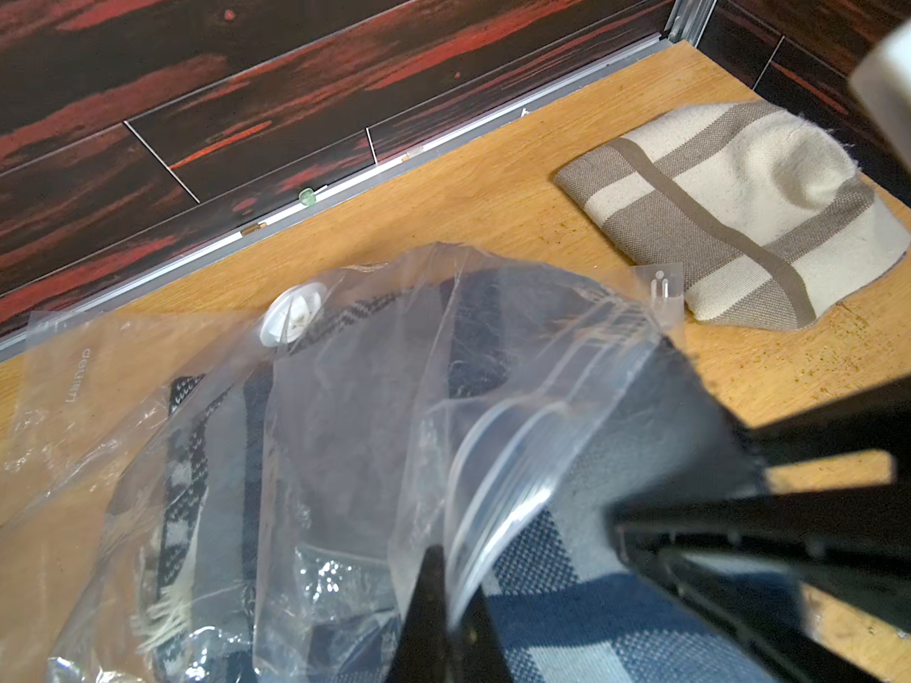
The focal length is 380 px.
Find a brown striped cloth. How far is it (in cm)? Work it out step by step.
Position in the image: (728, 188)
Edge pixels: (655, 119), (832, 304)
Apparent span = √((832 - 655)² + (304 - 119)²) = 256 px
Actual span ≈ 26.0 cm
Distance from the camera = focal length × actual span / apparent span = 380 × 26.0 / 256 = 38.6 cm
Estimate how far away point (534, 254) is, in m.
0.434
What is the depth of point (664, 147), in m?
0.441
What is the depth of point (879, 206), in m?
0.385
